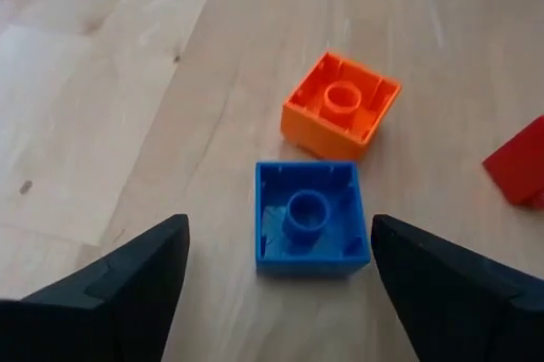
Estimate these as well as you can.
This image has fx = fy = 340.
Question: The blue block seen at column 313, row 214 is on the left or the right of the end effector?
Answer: It's right for the blue block seen at column 313, row 214.

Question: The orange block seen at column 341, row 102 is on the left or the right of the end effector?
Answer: It's right for the orange block seen at column 341, row 102.

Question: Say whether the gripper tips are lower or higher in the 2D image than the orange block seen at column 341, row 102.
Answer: The gripper tips are lower in the 2D image.

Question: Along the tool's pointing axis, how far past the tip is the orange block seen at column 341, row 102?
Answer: That'd be 3.4 cm.

